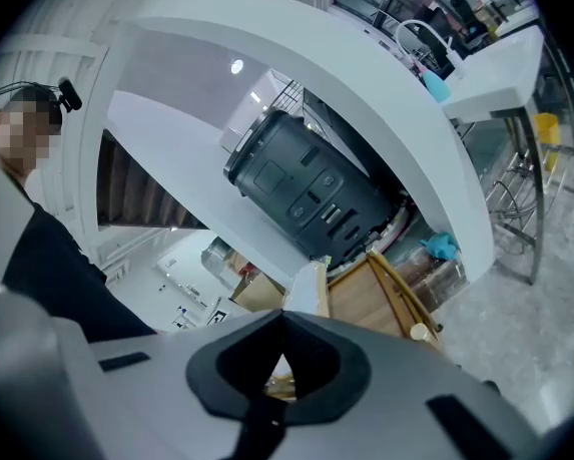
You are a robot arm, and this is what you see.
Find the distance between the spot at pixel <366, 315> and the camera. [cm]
It's roughly 27.0 centimetres from the lens.

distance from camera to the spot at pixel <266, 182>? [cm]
About 80.2 centimetres from the camera.

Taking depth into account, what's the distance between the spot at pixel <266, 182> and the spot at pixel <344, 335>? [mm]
It's about 811 millimetres.

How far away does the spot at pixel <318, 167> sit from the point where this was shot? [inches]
Depth: 29.1 inches.

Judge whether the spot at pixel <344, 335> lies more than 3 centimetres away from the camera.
Yes.

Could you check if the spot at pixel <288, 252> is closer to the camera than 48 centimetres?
No.

